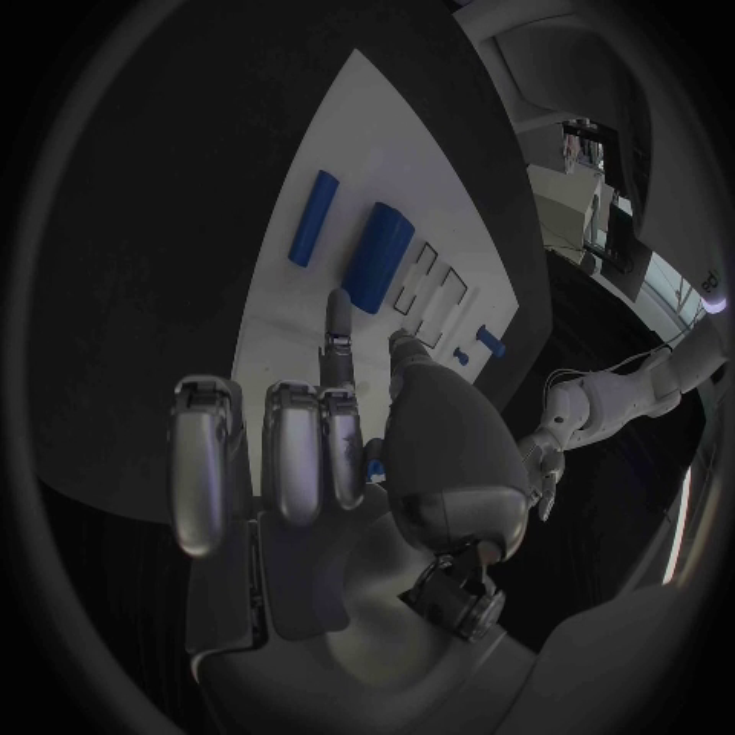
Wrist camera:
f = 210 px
Which of point column 276, row 366 and point column 380, row 340 is the camera farther from?
A) point column 380, row 340
B) point column 276, row 366
A) point column 380, row 340
Which of point column 274, row 196 and point column 320, row 300 is the camera farther from?
A) point column 320, row 300
B) point column 274, row 196
A) point column 320, row 300
Which of point column 438, row 189 and point column 460, row 320 is the camera farther from?
A) point column 460, row 320
B) point column 438, row 189
A) point column 460, row 320
